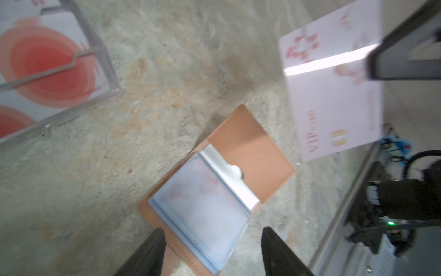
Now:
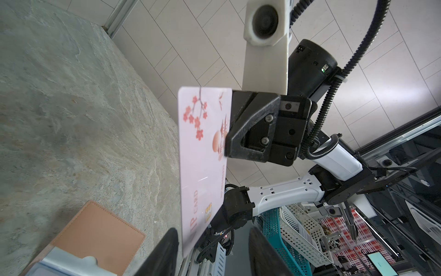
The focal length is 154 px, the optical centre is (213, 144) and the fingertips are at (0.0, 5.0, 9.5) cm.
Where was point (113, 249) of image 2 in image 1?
[257, 170]
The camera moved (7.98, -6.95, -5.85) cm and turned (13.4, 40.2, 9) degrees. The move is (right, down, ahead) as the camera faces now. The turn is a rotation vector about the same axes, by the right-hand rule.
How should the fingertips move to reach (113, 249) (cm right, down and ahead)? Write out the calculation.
Match in image 1: (257, 170)
Lens distortion: small
With the camera's turn undone = (257, 170) rotated by (-13.4, -40.2, -9) degrees = (150, 214)
Parallax in x = 150 - 113 = 37 px
Pixels from centre = 150 - 213 = -63 px
Depth = (focal length * move right - pixels from centre * move ahead) / parallax = (154 * 7.98 - (-63) * (-5.85)) / 37 = (1228.92 - 368.55) / 37 = 860.37 / 37 = 23.3 cm
Right of the camera: about -15.2 cm
Down from the camera: about 14.8 cm
Offset = (right, down, depth) - fingertips = (-15.2, 14.8, 23.3) - (0.0, 5.0, 9.5) = (-15.2, 9.8, 13.8) cm
Between the fingers? no
